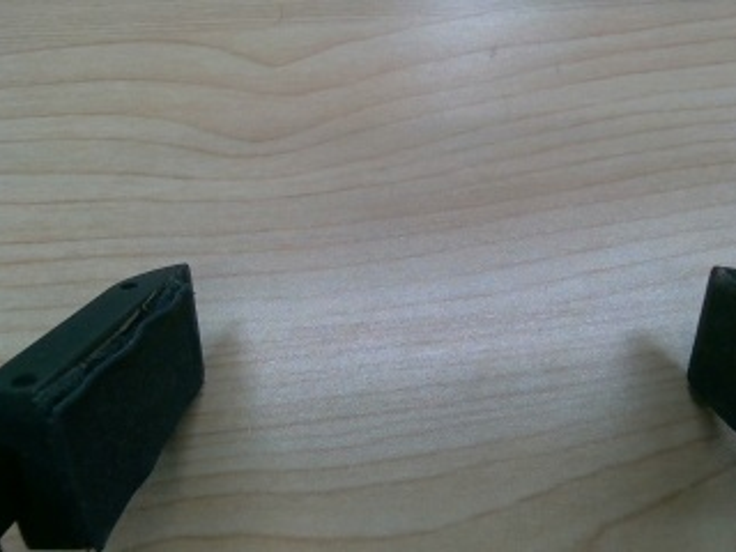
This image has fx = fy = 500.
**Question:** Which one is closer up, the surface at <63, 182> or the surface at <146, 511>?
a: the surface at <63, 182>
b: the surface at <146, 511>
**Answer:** b: the surface at <146, 511>

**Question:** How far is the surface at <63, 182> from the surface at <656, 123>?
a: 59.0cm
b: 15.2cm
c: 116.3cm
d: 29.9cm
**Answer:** b: 15.2cm

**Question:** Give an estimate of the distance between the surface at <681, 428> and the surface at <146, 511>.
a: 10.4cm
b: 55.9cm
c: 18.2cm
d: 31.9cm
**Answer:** a: 10.4cm

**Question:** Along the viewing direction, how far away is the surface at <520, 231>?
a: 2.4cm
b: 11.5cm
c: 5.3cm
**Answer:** b: 11.5cm

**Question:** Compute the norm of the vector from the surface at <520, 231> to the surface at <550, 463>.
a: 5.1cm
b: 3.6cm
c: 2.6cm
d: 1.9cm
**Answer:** a: 5.1cm

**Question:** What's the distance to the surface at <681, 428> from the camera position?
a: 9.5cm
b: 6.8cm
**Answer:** a: 9.5cm

